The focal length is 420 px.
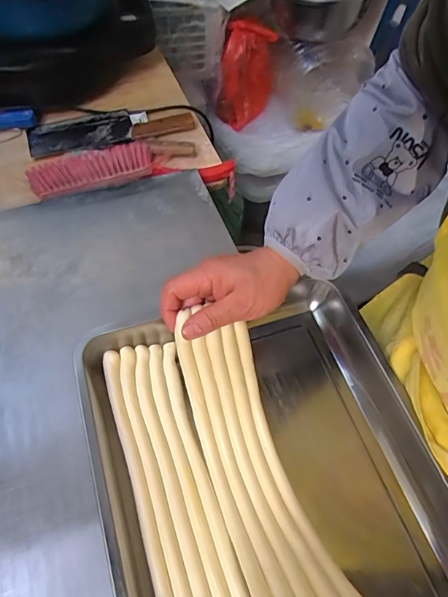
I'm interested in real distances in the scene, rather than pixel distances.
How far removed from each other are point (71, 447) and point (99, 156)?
48.0cm

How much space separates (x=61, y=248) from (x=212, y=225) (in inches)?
8.88

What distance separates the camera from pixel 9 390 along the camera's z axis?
0.494m

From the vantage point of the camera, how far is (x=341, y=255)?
1.402ft

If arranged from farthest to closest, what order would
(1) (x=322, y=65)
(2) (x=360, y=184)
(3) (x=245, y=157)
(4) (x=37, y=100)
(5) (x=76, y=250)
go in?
(3) (x=245, y=157) > (1) (x=322, y=65) > (4) (x=37, y=100) > (5) (x=76, y=250) > (2) (x=360, y=184)

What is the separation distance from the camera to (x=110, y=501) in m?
0.438

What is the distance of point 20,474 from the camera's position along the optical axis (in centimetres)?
45.6

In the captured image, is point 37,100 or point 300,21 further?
point 300,21

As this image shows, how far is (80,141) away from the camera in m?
0.754

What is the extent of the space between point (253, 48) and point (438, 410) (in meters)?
1.089

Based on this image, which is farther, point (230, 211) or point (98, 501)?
point (230, 211)

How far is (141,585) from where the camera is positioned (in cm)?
39.7

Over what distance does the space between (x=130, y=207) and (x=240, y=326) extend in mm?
313

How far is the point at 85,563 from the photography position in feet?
1.361

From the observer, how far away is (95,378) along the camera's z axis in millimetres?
489

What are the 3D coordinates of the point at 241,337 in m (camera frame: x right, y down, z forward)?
(0.018, 0.040, 0.430)

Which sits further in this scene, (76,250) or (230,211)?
(230,211)

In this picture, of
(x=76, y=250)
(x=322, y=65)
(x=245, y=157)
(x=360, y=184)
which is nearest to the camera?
(x=360, y=184)

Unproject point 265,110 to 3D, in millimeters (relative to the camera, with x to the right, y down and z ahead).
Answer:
(119, -552, 1267)

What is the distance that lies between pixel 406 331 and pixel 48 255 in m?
0.477

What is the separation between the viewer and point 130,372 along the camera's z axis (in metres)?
0.491

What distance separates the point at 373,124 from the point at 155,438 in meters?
0.381

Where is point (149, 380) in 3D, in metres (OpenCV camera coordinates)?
(-0.086, 0.095, 0.485)
